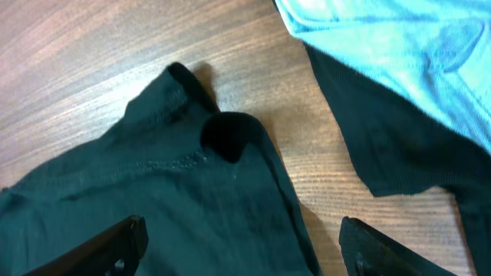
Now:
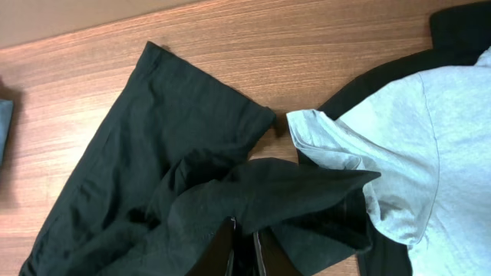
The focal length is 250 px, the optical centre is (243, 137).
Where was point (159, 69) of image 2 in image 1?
out of view
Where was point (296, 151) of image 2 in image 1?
[306, 55]
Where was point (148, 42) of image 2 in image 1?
out of view
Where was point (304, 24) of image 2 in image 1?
out of view
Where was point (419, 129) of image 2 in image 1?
out of view
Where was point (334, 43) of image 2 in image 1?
out of view
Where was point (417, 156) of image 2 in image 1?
out of view
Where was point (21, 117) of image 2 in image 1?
out of view
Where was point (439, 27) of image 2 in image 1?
out of view
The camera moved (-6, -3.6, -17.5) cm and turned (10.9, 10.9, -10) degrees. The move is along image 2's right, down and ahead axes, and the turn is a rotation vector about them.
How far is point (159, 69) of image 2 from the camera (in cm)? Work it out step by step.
Same point in image 1: out of view, so can't triangulate
Depth by eye ~ 42.2 cm
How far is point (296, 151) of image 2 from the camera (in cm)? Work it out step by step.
Same point in image 1: (306, 55)
Lens distortion: small
Without the rotation = (306, 55) rotated by (-10.9, -10.9, 10) degrees = (264, 114)
Disparity in y = 114 - 151 = -37 px
Pixels from centre = 114 - 137 = -23 px
Depth = (focal length * move down - pixels from centre * move ahead) / disparity = (250 * (-3.6) - (-23) * (-17.5)) / (-37) = (-900 - 402.5) / (-37) = -1302.5 / (-37) = 35.2 cm
